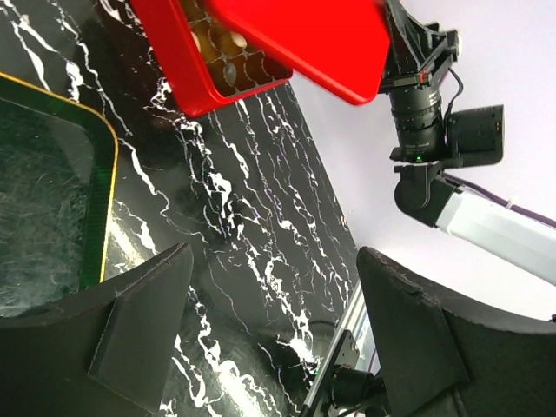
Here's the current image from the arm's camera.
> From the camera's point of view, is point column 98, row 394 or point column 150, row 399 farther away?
Point column 150, row 399
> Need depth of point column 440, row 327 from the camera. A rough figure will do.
~8 centimeters
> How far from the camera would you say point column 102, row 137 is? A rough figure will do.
~30 centimeters
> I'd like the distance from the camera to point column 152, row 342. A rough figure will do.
~10 centimeters
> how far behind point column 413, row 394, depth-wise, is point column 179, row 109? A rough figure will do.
~30 centimeters
